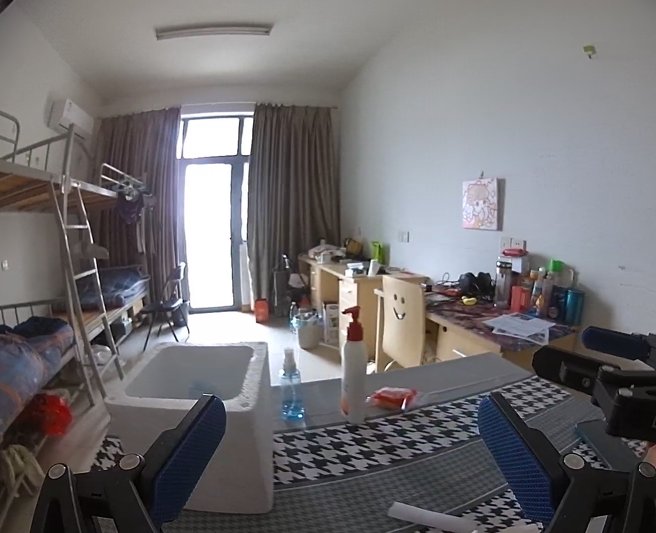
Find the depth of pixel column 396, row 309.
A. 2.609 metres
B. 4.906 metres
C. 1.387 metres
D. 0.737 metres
C

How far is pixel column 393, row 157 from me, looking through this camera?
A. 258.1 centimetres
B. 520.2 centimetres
A

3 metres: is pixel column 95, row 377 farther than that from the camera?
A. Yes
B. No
B

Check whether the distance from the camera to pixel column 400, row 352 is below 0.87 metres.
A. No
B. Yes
A

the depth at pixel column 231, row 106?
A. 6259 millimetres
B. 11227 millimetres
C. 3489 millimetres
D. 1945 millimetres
C

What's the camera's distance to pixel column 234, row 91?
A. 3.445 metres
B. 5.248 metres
A

